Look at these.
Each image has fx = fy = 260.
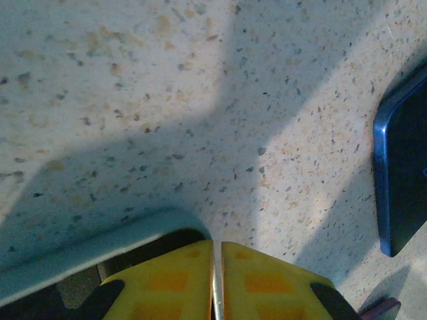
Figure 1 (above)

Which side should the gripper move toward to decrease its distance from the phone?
right
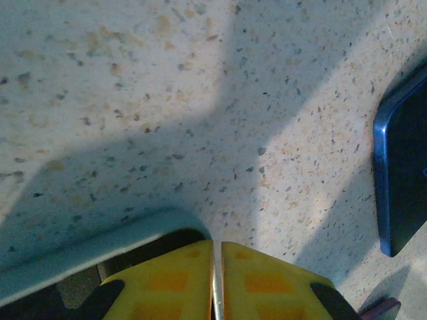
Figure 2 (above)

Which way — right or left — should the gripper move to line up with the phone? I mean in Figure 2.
right
